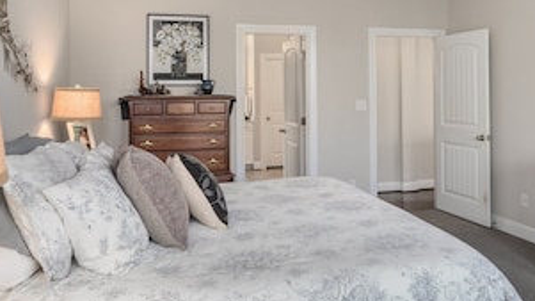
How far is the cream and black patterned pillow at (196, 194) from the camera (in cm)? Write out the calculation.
Edge pixels: (183, 153), (219, 229)
Real span ≈ 39.2 cm
Apparent span = √((219 - 183)² + (229 - 153)²) = 84 px
Focal length ≈ 490 px
Depth = focal length · real span / apparent span = 490 · 39.2 / 84 = 228.7 cm
